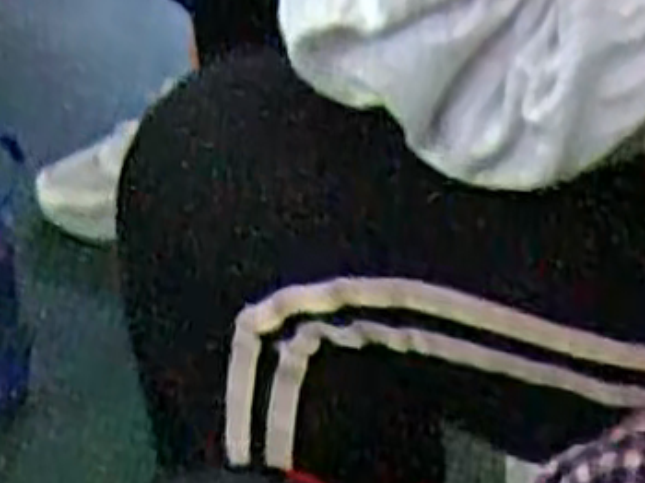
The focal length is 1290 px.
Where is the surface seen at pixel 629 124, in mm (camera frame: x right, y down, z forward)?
(108, -41, 454)

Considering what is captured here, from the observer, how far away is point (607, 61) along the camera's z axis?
0.445 m

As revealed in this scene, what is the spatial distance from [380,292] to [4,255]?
0.496 metres

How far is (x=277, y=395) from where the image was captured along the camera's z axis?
1.703 feet

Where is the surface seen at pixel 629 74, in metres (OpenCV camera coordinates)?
(0.106, -0.058, 0.446)

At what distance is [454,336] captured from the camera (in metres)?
0.521

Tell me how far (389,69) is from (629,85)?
8.3 centimetres

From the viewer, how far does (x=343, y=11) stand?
441 millimetres

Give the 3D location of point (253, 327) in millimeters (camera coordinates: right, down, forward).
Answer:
(-27, 33, 507)

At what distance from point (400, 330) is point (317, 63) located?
0.116 m

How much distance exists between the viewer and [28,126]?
45.69 inches

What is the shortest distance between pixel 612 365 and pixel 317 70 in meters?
0.187

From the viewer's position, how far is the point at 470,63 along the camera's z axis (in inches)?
18.09

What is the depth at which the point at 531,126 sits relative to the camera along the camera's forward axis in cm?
45.3

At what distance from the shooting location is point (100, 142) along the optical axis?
1165 millimetres

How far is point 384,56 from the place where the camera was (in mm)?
452

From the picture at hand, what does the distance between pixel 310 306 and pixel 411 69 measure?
105 mm

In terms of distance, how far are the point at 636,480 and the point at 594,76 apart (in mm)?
214
